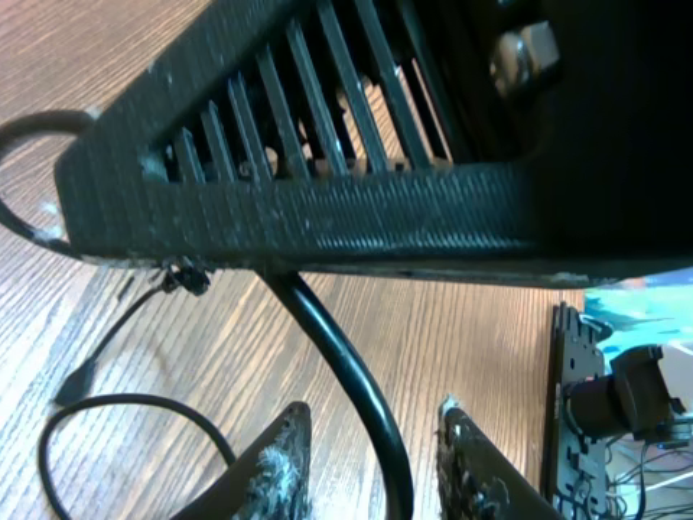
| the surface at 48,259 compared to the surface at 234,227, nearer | The surface at 234,227 |
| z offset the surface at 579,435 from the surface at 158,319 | 88 mm |
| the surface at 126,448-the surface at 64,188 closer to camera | The surface at 64,188 |
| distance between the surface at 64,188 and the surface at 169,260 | 19 mm |
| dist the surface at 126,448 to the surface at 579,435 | 438 mm |
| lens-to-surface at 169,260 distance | 65 mm |
